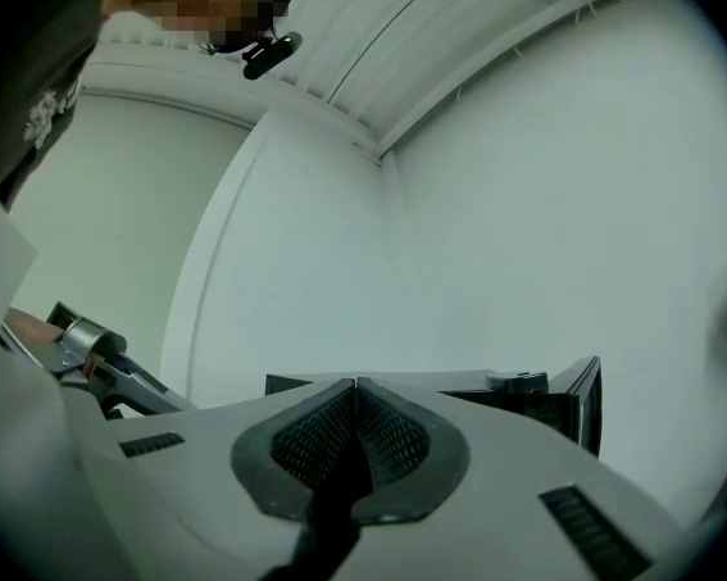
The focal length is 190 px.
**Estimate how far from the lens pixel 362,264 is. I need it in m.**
1.043 m

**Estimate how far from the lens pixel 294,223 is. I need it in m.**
0.859 m

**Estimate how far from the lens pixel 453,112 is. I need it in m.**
0.988 m

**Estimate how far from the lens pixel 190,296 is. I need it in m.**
0.530 m

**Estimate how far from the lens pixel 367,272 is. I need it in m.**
1.048 m

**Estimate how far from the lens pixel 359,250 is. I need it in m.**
1.061 m

